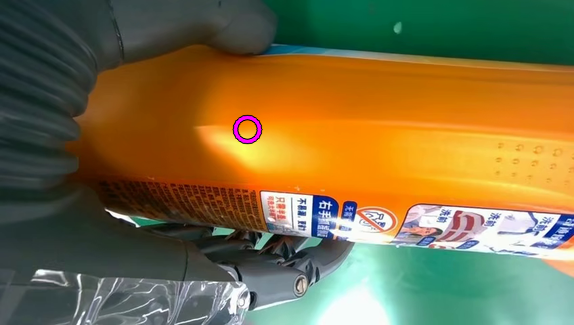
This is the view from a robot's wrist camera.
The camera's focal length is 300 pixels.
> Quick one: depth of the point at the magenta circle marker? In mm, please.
100 mm
